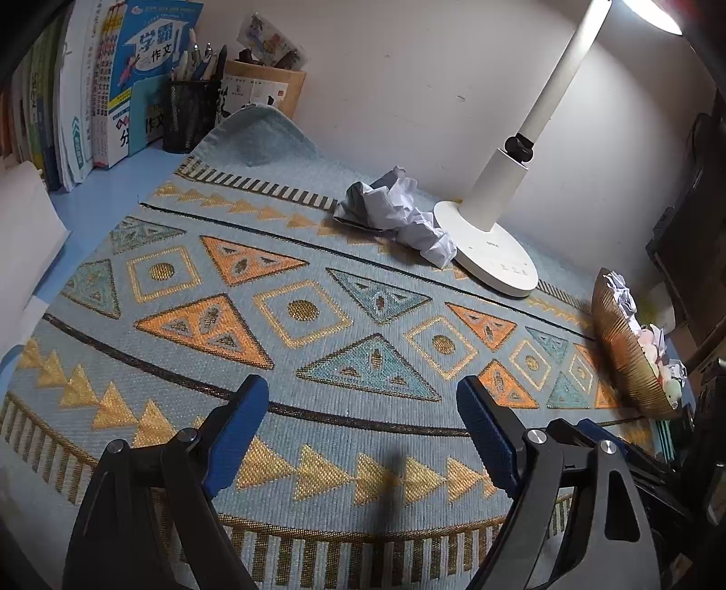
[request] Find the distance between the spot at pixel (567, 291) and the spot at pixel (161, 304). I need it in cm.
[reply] approx 50.8 cm
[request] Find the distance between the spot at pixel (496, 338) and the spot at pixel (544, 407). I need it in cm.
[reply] approx 7.5 cm
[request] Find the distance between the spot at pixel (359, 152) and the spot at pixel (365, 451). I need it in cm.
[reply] approx 34.2 cm
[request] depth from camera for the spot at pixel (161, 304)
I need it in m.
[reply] I'd say 0.136 m.
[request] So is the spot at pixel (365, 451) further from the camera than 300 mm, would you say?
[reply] No
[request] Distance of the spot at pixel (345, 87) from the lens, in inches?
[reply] 10.6 in.
